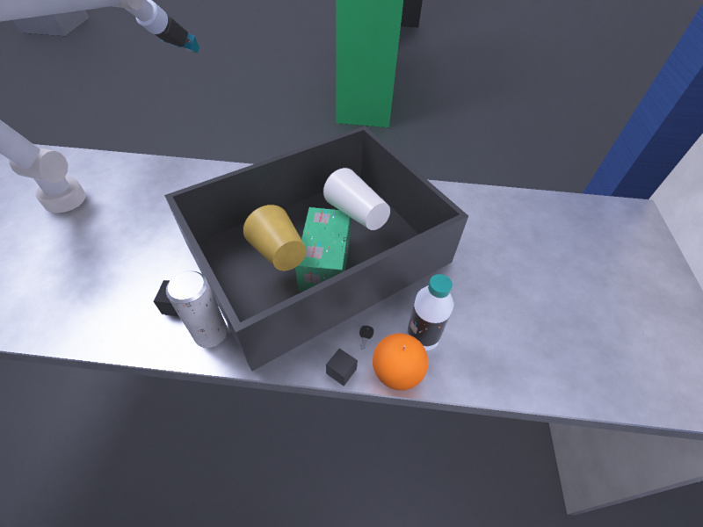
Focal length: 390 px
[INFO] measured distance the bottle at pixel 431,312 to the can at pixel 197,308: 12.4 inches
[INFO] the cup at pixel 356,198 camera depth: 25.0 inches
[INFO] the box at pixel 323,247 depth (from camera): 25.5 inches
